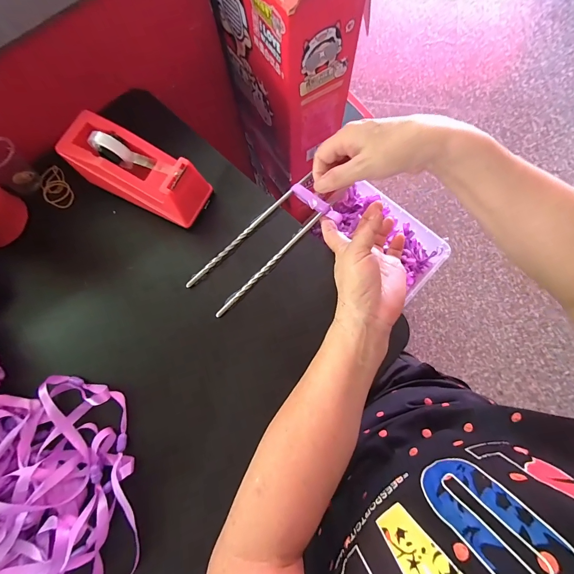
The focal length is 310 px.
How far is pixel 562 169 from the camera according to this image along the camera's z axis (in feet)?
4.159

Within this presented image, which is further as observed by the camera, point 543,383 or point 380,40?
point 380,40

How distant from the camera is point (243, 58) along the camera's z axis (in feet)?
1.549

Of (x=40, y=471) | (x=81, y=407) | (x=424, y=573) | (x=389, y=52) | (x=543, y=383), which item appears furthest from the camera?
(x=389, y=52)

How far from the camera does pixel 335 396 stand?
0.277m

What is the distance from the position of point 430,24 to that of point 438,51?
0.178 m

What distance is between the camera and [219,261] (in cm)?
36.2

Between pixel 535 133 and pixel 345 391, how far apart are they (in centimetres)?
161.6

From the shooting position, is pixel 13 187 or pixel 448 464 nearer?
pixel 448 464

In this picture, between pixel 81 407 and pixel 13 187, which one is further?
pixel 13 187

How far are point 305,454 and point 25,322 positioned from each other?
0.374m

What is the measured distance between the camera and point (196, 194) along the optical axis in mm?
356

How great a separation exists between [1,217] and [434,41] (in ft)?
6.313

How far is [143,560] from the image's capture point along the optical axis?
0.297 meters

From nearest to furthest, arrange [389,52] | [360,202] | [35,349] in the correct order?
1. [35,349]
2. [360,202]
3. [389,52]

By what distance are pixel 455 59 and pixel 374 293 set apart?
5.783 ft

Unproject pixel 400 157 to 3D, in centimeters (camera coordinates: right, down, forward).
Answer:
(10.1, -11.5, 28.0)

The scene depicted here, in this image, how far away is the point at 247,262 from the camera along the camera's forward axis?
1.183ft

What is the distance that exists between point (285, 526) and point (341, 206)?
706mm

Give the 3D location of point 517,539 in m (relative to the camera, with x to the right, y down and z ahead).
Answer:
(0.139, 0.152, 0.189)

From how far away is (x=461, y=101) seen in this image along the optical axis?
4.553 ft

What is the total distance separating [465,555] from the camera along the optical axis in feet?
0.667

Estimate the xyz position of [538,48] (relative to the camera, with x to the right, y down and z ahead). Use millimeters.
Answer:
(1191, -1126, 1483)
